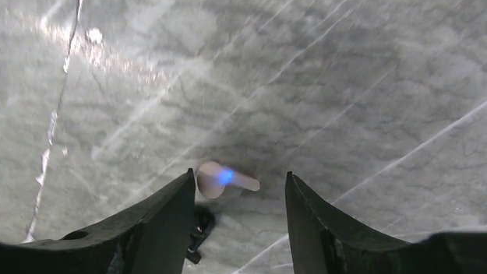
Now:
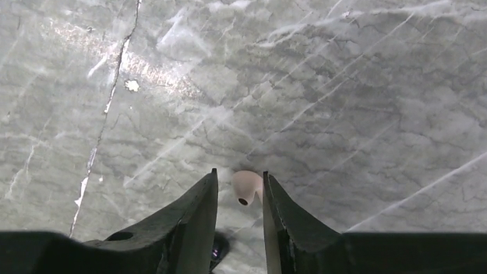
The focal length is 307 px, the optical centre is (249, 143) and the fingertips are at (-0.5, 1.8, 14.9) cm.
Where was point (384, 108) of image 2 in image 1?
[381, 53]
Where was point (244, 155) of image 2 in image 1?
[227, 114]
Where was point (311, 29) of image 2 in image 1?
out of view
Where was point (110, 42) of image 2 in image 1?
out of view
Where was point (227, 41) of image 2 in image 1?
out of view
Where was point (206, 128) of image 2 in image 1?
[184, 85]
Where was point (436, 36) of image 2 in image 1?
out of view
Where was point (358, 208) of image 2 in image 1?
[354, 169]
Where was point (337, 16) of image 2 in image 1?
out of view
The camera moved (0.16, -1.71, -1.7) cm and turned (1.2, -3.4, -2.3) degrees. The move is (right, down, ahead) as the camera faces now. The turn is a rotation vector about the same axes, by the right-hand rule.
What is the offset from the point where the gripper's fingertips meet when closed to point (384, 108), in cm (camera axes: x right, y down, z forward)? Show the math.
In image 1: (381, 53)
Lens distortion: small
Corrected for the turn = (381, 53) rotated by (-1.2, 3.4, 2.3) degrees = (406, 63)
Parallax in y = 63 − 108 = -45 px
Pixels from centre = 63 − 143 = -80 px
Depth = (focal length × move down − pixels from centre × move ahead) ÷ parallax = (307 × (-1.71) − (-80) × (-1.7)) ÷ (-45) = (-524.97 − 136) ÷ (-45) = -660.97 ÷ (-45) = 14.7 cm
Right of the camera = (x − centre x) × depth ÷ focal length = (384 − 249) × 14.7 ÷ 307 = 6.5 cm
Down from the camera = (y − centre y) × depth ÷ focal length = (108 − 143) × 14.7 ÷ 307 = -1.7 cm
From the fingertips = (right, down, depth) − fingertips = (6.5, -1.7, 14.7) − (-0.5, 1.8, 14.9) = (7.0, -3.5, -0.2) cm
Between the fingers? no
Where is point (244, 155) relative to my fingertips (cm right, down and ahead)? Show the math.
In image 1: (227, 114)
Lens distortion: small
Corrected for the turn = (227, 114) rotated by (-1.2, 3.4, 2.3) degrees = (246, 120)
Parallax in y = 120 − 155 = -35 px
Pixels from centre = 120 − 143 = -23 px
Depth = (focal length × move down − pixels from centre × move ahead) ÷ parallax = (307 × (-1.71) − (-23) × (-1.7)) ÷ (-35) = (-524.97 − 39.1) ÷ (-35) = -564.07 ÷ (-35) = 16.1 cm
Right of the camera = (x − centre x) × depth ÷ focal length = (244 − 249) × 16.1 ÷ 307 = -0.3 cm
Down from the camera = (y − centre y) × depth ÷ focal length = (155 − 143) × 16.1 ÷ 307 = 0.6 cm
From the fingertips = (right, down, depth) − fingertips = (-0.3, 0.6, 16.1) − (-0.5, 1.8, 14.9) = (0.2, -1.2, 1.2) cm
Between the fingers? no
